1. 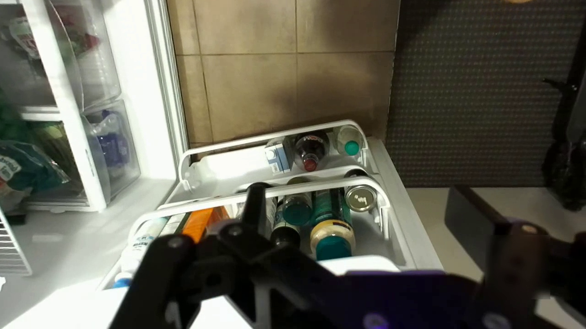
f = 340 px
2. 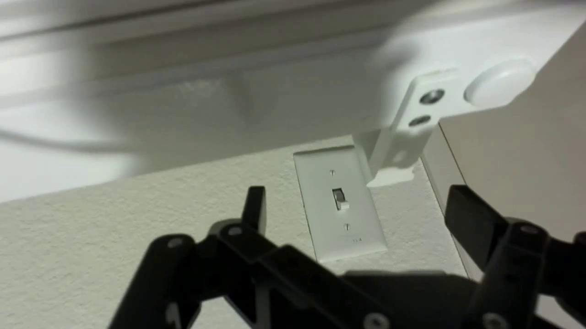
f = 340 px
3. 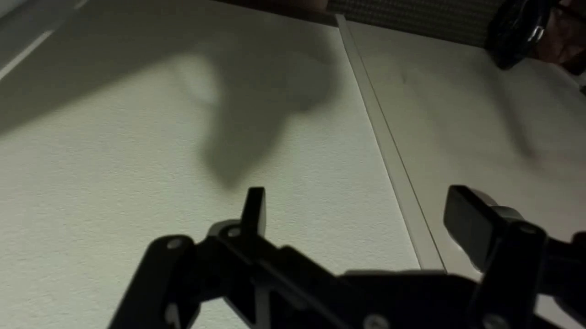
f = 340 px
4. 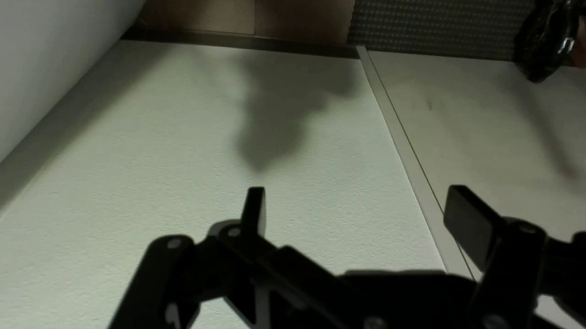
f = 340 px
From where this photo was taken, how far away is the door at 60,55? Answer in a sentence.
Its depth is about 695 millimetres.
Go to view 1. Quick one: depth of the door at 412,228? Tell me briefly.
Approximately 683 millimetres.
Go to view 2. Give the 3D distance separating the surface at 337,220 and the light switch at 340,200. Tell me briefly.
Around 21 millimetres.
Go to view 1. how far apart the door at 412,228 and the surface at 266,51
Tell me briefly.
Close to 649 millimetres.
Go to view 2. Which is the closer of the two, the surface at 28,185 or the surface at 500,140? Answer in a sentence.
The nearer one is the surface at 28,185.
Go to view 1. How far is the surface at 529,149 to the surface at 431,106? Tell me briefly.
Just about 453 millimetres.
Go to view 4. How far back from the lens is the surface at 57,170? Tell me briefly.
Roughly 598 millimetres from the viewpoint.
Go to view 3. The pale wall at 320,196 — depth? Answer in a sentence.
Its depth is about 405 millimetres.
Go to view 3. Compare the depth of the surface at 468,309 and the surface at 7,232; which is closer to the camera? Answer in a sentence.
It looks like the surface at 468,309 is nearer.
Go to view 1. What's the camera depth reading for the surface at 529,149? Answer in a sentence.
The surface at 529,149 sits about 1330 millimetres away.
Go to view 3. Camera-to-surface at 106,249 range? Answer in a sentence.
I'd estimate 298 millimetres.
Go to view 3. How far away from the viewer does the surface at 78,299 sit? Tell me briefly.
267 millimetres from the camera.
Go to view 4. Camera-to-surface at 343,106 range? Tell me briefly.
890 millimetres from the camera.
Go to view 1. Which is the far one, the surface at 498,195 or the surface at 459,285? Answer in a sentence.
The surface at 498,195 is the farther one.
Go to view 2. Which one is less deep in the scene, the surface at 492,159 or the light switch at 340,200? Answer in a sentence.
That would be the light switch at 340,200.
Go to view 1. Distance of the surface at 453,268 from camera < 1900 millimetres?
Yes
